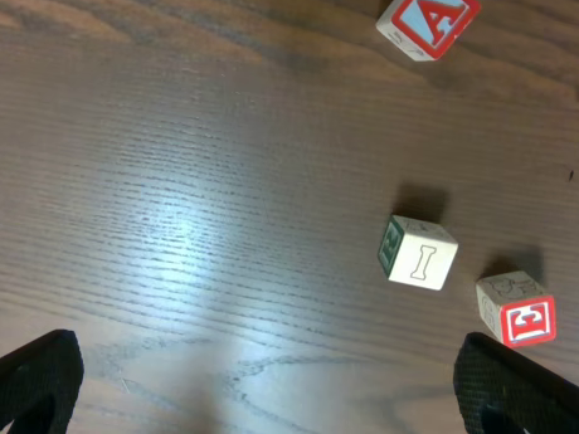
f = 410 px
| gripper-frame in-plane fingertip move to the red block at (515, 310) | 5.6 in to the right, then 3.2 in down |
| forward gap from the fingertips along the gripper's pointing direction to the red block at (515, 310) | 4.3 in |
